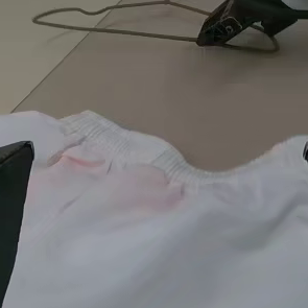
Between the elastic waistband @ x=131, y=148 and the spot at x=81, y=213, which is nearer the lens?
The spot at x=81, y=213.
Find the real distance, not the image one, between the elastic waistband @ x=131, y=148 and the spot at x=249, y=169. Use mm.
Around 91 mm.
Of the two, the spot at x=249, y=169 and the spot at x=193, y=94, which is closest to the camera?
The spot at x=249, y=169.
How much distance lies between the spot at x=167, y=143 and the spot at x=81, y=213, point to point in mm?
Around 84 mm.
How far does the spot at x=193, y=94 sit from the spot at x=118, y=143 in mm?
Around 94 mm.
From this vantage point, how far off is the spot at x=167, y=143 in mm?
Around 312 mm.
